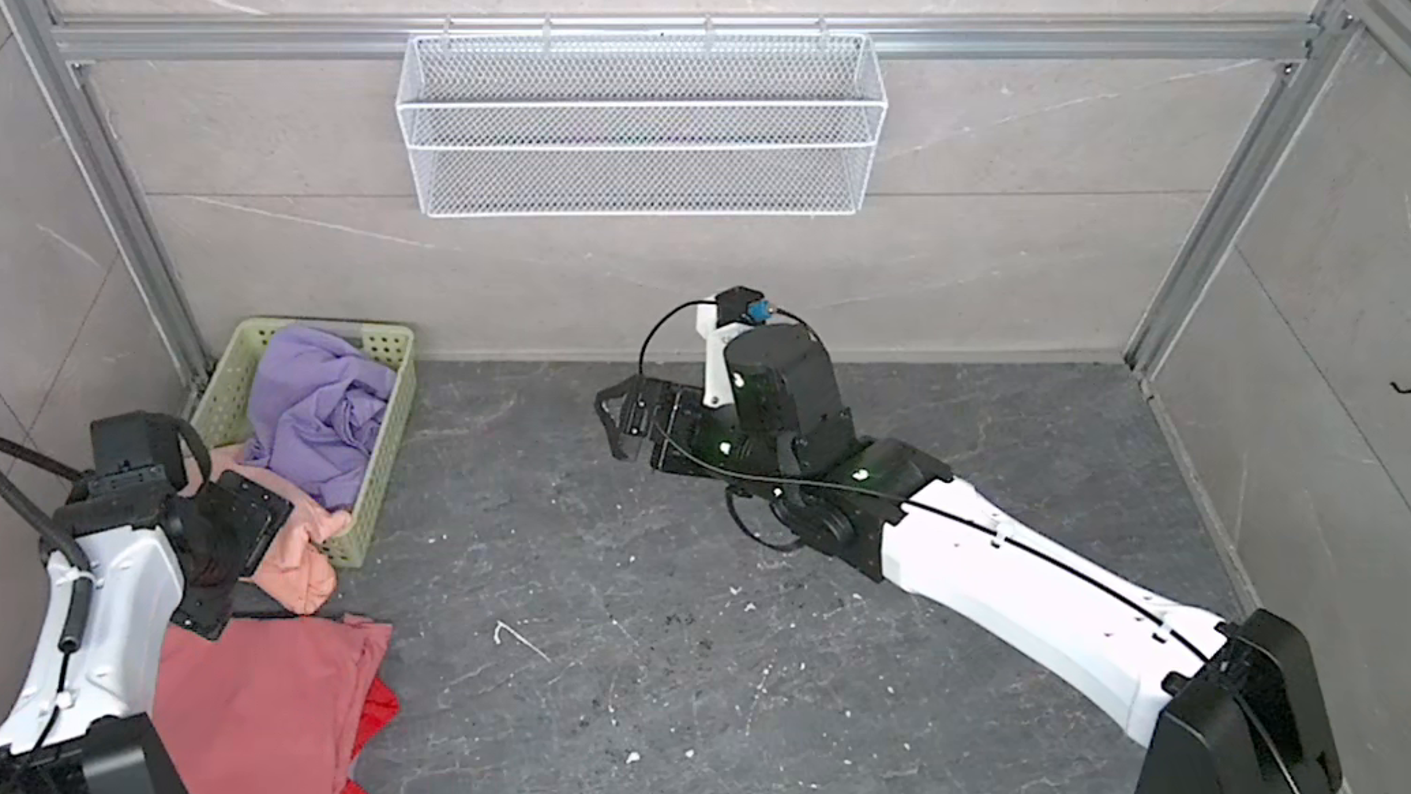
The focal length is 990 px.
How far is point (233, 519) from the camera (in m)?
0.801
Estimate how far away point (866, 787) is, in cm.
89.5
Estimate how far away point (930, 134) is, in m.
1.028
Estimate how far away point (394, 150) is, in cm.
88.0
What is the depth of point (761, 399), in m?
0.642
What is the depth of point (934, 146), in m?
1.038
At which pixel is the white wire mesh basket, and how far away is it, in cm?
(496, 137), 95.3 cm
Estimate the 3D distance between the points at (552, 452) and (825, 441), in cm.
54.3
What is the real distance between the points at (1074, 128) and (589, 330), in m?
0.578
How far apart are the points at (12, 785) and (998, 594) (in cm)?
50.2
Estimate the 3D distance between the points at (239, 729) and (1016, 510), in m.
0.819
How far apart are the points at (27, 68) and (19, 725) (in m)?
0.721
